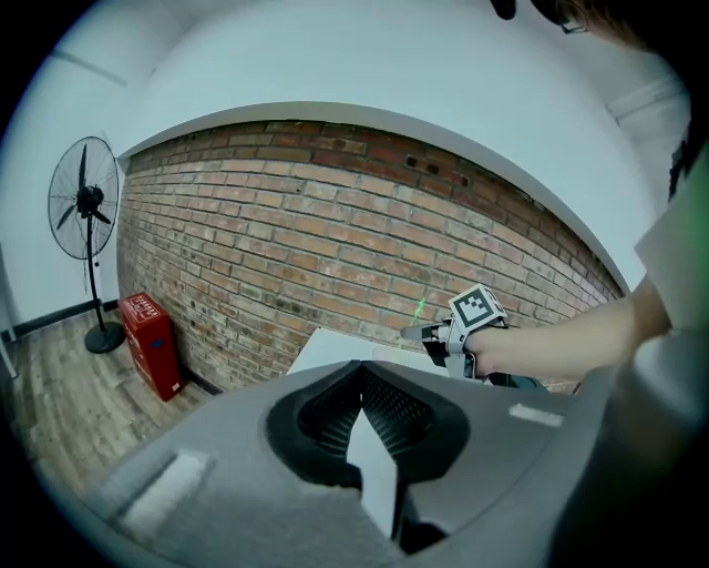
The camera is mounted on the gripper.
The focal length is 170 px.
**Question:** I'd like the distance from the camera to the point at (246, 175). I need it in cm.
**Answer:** 50.7 centimeters.

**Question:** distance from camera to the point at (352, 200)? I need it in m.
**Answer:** 0.501 meters.

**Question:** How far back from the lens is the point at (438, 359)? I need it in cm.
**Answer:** 30.9 centimeters.

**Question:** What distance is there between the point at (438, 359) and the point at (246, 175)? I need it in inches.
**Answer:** 33.1 inches.

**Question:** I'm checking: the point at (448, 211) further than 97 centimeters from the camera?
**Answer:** No.

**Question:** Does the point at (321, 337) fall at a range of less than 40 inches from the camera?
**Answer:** Yes.

